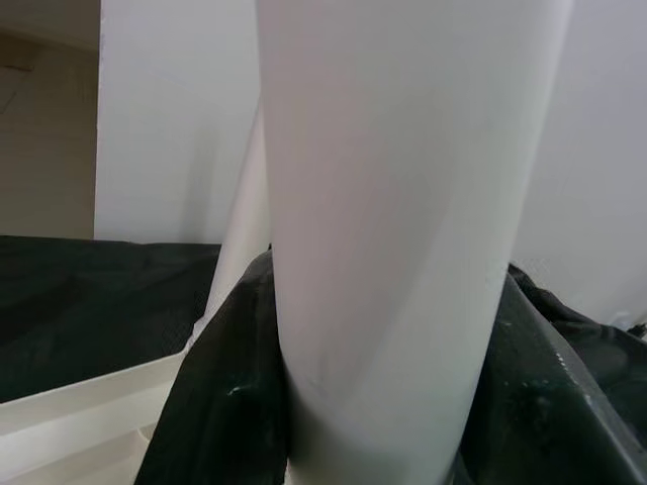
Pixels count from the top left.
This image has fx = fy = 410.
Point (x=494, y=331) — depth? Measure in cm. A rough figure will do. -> 6
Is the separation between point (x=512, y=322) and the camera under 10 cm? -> Yes
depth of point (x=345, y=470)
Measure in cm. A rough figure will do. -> 6
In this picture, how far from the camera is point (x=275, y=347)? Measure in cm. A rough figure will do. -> 6
